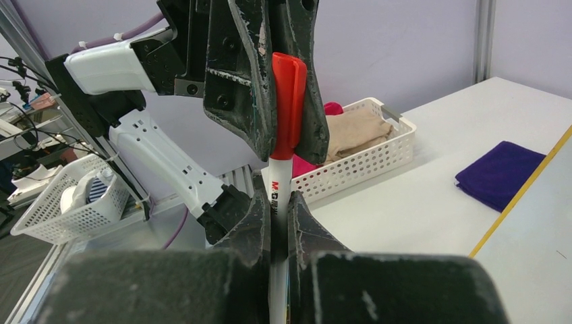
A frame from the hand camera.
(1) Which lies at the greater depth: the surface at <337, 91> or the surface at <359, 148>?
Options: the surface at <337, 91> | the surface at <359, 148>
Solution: the surface at <337, 91>
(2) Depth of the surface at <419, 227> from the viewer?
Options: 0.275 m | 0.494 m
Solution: 0.494 m
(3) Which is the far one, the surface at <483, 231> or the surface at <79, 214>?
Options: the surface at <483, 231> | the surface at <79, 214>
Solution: the surface at <79, 214>
